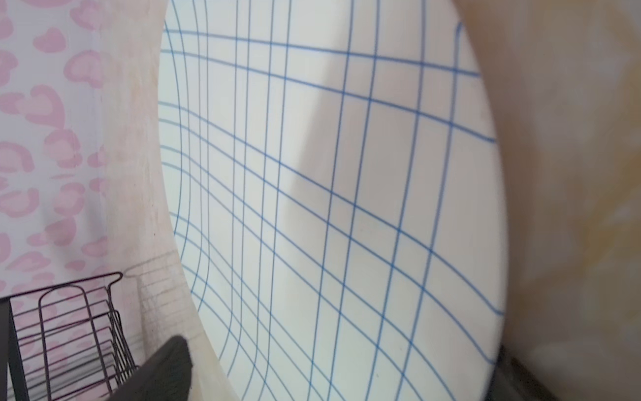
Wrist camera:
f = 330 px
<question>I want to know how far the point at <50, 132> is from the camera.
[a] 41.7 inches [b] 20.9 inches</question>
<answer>b</answer>
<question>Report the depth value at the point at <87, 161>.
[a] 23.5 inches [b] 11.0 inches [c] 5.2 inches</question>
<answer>a</answer>
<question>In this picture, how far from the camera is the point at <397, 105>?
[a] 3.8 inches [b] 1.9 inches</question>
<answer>a</answer>
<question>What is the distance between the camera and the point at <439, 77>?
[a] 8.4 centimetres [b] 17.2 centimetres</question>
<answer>a</answer>
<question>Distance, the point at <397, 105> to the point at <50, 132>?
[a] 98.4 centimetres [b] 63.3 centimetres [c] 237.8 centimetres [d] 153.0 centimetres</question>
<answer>b</answer>
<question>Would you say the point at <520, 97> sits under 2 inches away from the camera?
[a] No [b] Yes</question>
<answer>a</answer>
